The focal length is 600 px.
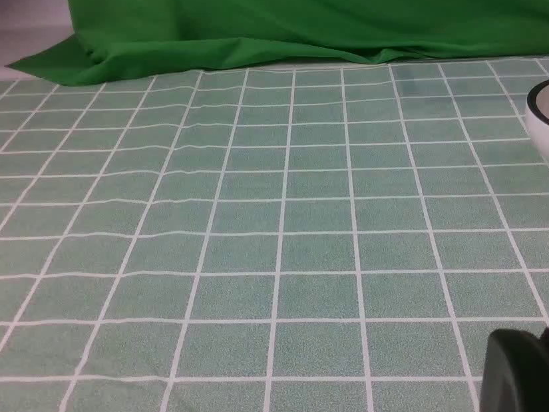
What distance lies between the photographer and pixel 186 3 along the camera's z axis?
613mm

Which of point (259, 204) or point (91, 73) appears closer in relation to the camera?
point (259, 204)

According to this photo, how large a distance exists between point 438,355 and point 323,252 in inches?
3.87

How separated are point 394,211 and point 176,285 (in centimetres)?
14.9

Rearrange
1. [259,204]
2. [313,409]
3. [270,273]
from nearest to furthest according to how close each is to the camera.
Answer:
[313,409]
[270,273]
[259,204]

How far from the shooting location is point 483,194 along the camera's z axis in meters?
0.40

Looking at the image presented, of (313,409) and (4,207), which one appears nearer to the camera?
(313,409)

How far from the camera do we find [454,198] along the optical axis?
399 millimetres

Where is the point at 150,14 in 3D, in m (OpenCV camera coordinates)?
(-0.123, -0.192, 0.615)

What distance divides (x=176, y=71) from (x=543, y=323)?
0.44 metres

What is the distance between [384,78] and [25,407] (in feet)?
1.39

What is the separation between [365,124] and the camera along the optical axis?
0.50 m

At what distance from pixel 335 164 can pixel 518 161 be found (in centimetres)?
13.2

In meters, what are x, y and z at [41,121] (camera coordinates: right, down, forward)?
(-0.204, -0.074, 0.541)

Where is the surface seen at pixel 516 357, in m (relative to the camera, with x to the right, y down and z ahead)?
(0.041, 0.026, 0.100)

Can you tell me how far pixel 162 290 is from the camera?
0.34m

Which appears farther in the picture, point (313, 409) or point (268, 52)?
point (268, 52)

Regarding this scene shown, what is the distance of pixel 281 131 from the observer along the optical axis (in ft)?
1.63

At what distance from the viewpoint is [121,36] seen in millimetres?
624

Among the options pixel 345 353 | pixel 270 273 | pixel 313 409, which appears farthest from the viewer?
pixel 270 273

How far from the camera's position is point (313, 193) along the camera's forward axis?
415mm

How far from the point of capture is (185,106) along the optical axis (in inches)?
21.59

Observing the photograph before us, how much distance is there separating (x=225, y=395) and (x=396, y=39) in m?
0.44
